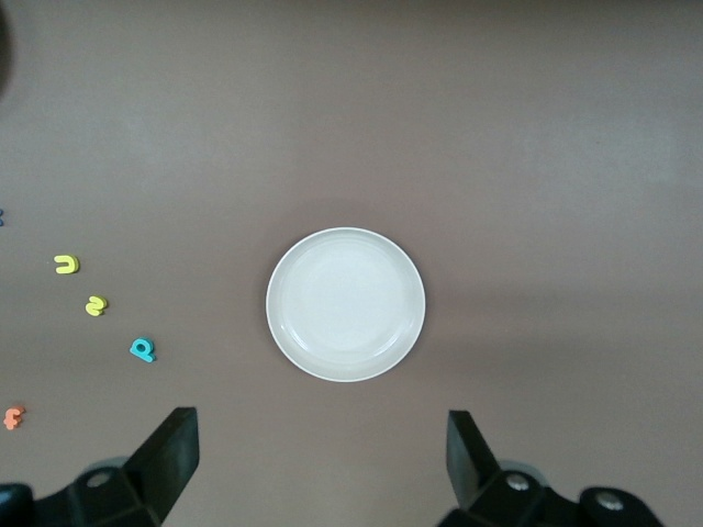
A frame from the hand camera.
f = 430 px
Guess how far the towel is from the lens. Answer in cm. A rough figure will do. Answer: I can't spot any towel.
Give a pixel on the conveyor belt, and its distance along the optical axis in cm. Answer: I can't tell, because I don't see any conveyor belt.
